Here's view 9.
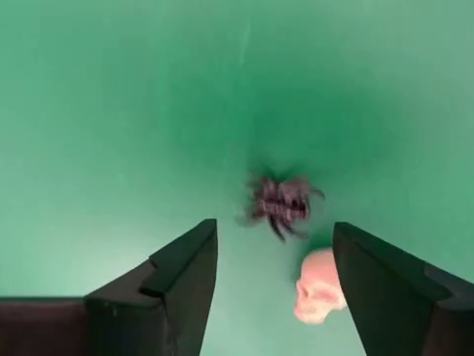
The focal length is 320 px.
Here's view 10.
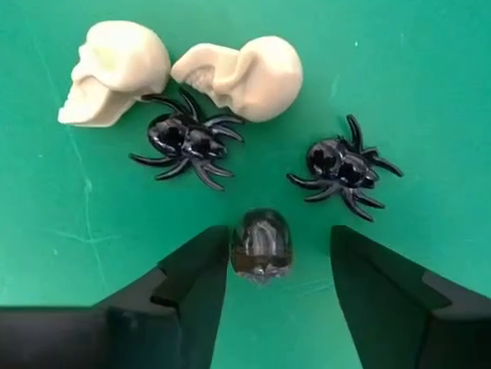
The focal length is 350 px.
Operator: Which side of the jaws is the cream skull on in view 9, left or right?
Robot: right
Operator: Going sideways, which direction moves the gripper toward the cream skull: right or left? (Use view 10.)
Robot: left
